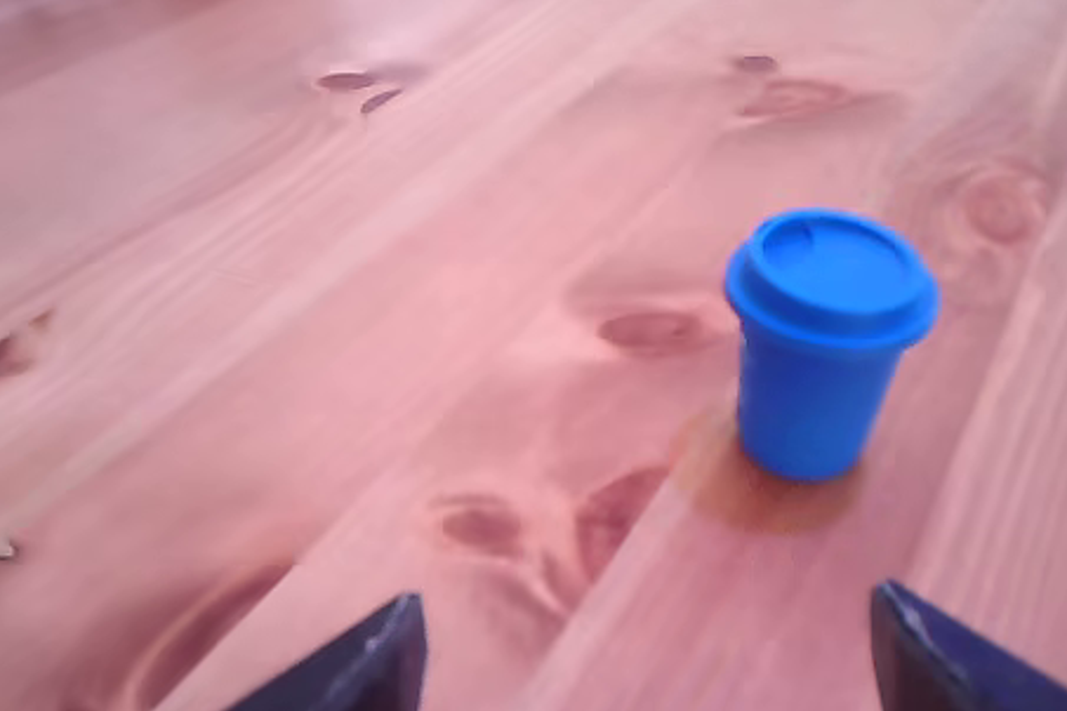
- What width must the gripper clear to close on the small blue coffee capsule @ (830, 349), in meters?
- Close to 0.032 meters.
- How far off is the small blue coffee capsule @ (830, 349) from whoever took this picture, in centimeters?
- The depth is 17.3 centimeters.
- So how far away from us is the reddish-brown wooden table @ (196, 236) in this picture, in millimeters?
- 257 millimeters from the camera.
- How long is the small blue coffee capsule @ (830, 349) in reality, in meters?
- 0.048 meters, roughly.
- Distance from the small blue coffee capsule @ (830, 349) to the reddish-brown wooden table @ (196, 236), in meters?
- It comes to 0.162 meters.
